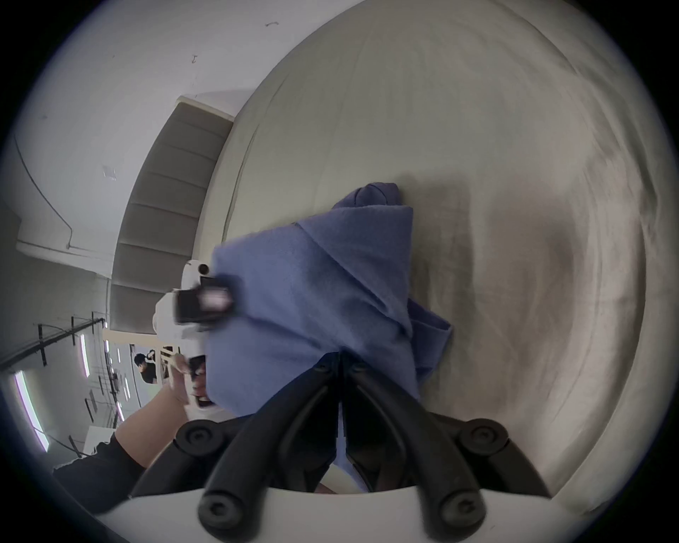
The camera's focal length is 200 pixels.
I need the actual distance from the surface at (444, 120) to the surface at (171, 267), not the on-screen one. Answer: 899 mm
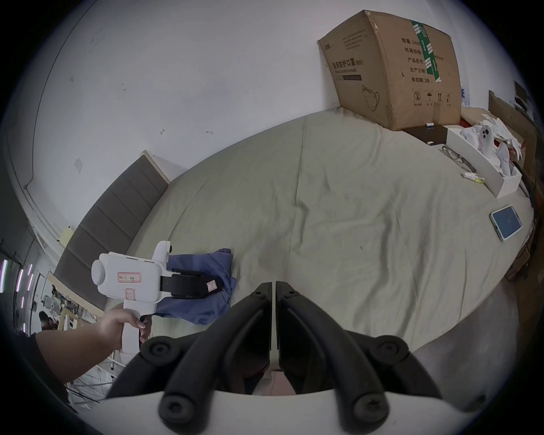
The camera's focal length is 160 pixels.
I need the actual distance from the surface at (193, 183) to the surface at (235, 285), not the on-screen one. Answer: 736 mm
